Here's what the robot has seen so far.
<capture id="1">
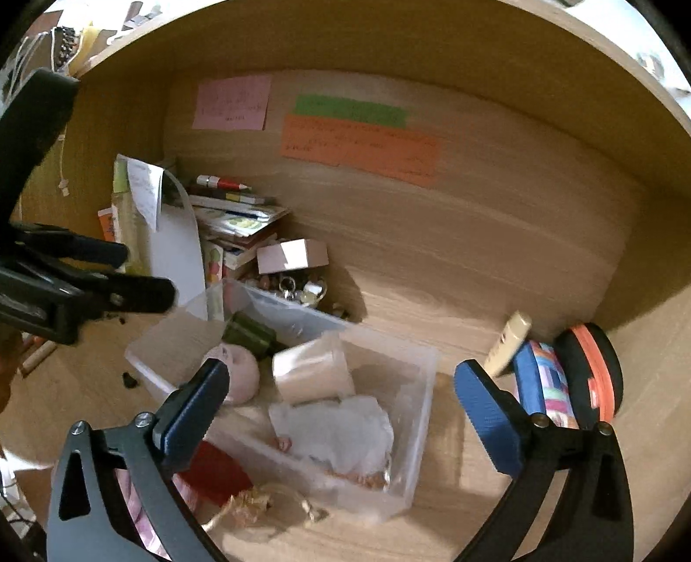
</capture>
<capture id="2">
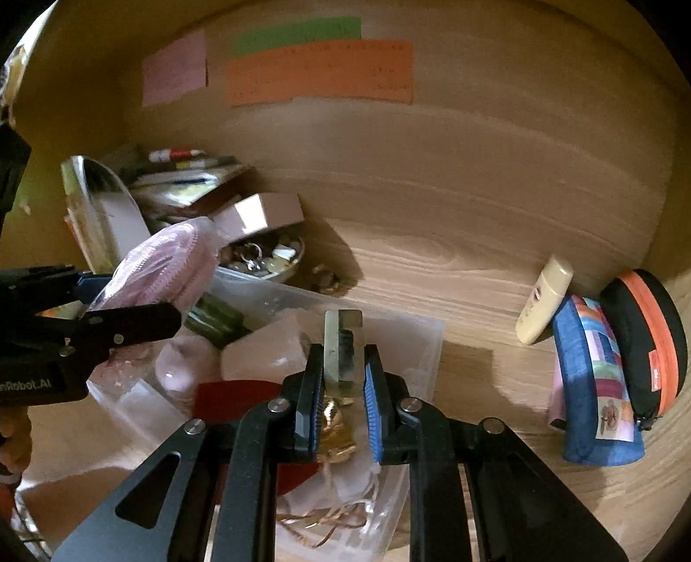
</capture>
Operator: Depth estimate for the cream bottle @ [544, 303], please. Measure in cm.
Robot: 21.3
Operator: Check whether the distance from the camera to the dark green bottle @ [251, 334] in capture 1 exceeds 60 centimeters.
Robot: no
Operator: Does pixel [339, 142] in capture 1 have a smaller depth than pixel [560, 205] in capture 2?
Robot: no
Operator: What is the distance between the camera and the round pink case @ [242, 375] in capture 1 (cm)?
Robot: 23.1
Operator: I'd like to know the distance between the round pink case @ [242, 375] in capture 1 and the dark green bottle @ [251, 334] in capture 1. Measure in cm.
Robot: 5.6
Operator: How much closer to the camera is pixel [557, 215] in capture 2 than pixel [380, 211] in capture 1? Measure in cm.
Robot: 13.2
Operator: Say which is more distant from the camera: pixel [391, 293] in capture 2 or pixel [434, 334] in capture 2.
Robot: pixel [391, 293] in capture 2
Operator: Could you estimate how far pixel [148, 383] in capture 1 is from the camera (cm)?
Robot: 18.6
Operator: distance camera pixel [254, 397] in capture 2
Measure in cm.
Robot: 13.9
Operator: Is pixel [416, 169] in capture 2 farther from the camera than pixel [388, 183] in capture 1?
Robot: no
